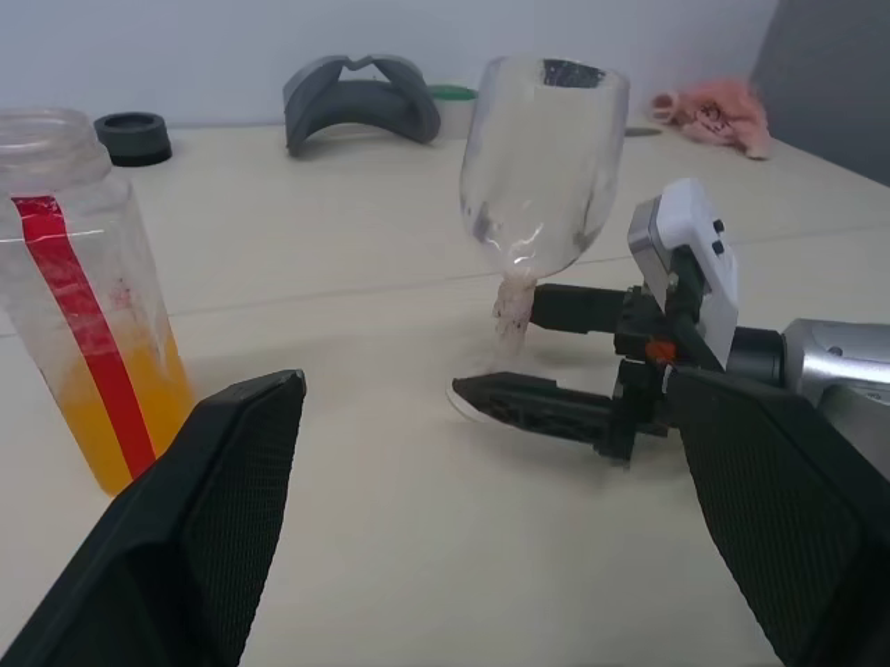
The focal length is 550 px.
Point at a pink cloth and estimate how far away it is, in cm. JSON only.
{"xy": [718, 111], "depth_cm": 75.8}
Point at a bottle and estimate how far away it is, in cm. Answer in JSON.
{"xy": [81, 299], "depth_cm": 18.9}
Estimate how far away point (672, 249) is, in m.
0.211
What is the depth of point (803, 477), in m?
0.066
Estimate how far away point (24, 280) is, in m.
0.177
